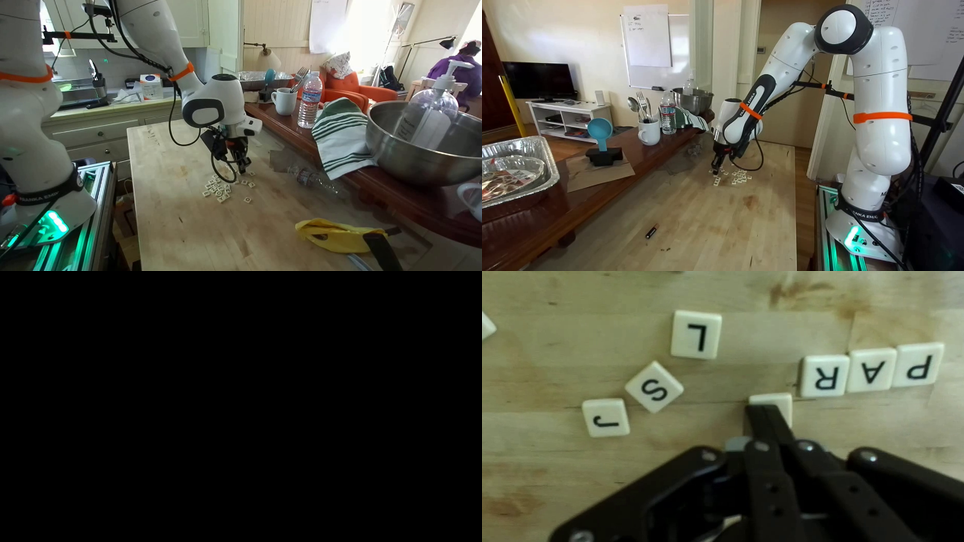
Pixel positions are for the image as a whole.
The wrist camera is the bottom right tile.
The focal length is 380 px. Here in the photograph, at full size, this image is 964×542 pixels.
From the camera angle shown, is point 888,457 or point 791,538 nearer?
point 791,538

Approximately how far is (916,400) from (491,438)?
200 millimetres

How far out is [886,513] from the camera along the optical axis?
3.63 inches

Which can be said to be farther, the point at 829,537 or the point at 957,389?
the point at 957,389

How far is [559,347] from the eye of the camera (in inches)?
6.00

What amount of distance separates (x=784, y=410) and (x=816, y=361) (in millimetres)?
28

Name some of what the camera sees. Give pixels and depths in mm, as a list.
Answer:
- tile (871, 370): 165 mm

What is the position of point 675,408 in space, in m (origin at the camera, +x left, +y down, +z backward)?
(0.022, 0.001, -0.173)

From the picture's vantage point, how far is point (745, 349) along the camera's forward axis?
0.522 ft

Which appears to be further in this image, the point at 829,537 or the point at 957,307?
the point at 957,307

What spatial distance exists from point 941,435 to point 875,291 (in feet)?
0.279

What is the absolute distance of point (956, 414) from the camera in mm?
186

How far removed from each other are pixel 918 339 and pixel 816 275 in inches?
2.12

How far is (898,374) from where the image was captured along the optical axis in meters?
0.167

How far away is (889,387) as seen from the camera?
0.559 feet

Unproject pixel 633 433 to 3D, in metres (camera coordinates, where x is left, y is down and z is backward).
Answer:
(0.043, 0.013, -0.179)

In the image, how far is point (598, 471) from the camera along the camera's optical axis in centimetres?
19.1

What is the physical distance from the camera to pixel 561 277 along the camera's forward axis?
13.7cm
